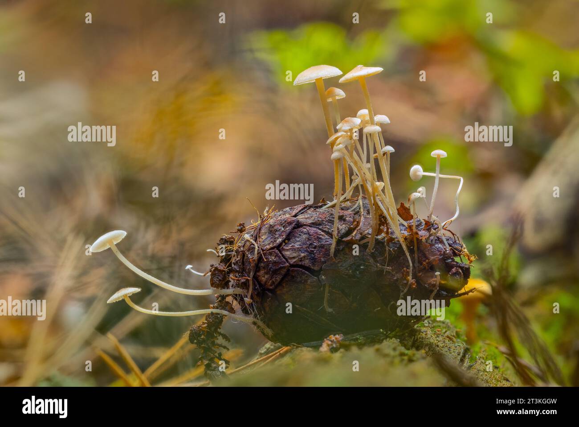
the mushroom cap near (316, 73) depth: 4.4 in
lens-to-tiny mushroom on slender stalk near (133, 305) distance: 4.7 in
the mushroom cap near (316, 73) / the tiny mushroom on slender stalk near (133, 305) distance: 2.3 in
